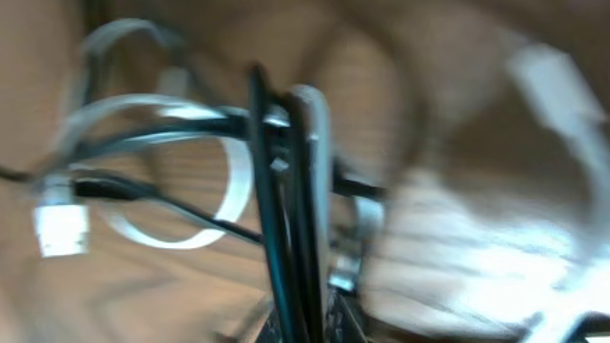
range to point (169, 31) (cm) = 17.0
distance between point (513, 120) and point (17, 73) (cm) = 27.2
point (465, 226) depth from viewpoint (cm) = 11.8
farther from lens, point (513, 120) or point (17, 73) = point (17, 73)
